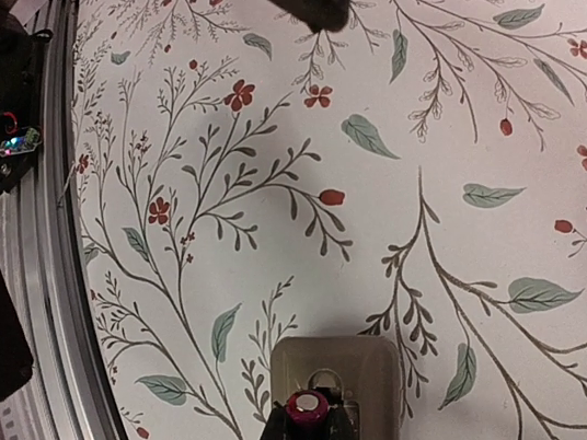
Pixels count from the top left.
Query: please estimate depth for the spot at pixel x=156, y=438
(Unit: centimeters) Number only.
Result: 16.1
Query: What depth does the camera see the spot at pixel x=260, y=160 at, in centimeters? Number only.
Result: 18.0
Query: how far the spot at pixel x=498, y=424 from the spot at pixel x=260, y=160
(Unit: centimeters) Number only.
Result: 15.8
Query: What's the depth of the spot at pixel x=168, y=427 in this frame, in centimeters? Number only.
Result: 16.1
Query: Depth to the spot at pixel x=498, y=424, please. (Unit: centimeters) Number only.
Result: 11.3
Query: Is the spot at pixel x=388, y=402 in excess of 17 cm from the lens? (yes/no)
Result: no
